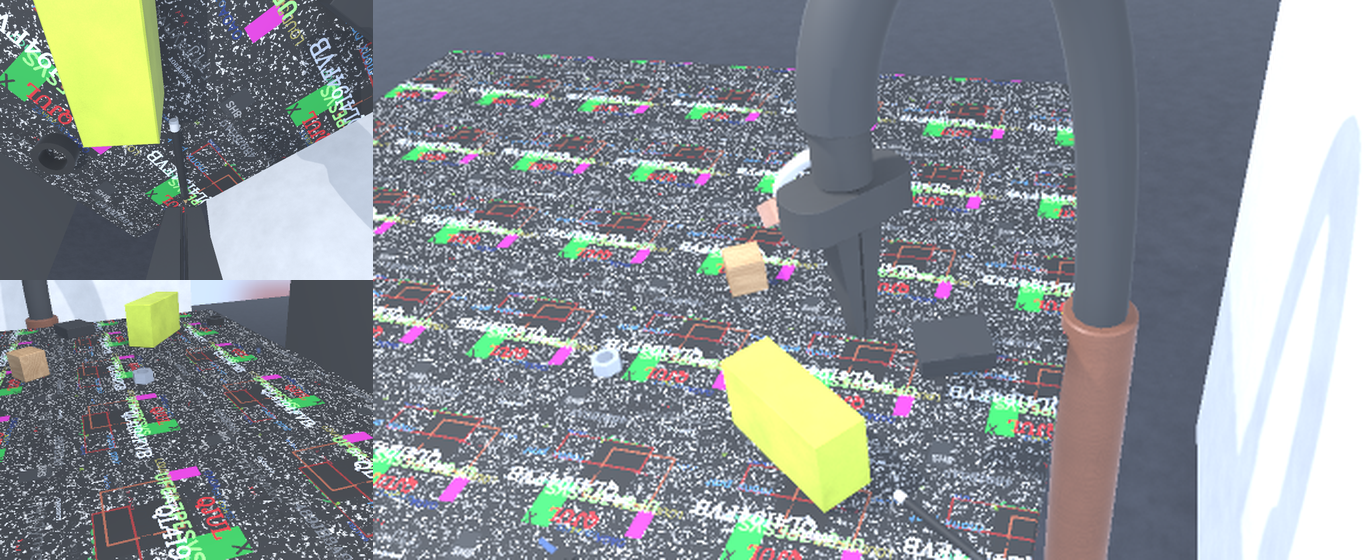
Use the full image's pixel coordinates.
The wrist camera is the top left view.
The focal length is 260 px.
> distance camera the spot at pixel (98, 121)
approximately 18.6cm
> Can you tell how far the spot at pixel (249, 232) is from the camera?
approximately 59.8cm
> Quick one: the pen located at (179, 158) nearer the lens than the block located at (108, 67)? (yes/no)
no
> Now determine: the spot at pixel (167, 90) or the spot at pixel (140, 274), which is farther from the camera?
the spot at pixel (140, 274)
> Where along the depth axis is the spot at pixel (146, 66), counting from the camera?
approximately 16.3cm
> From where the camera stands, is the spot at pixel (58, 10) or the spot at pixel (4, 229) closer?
the spot at pixel (58, 10)
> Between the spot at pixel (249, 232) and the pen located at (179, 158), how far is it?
approximately 37.6cm
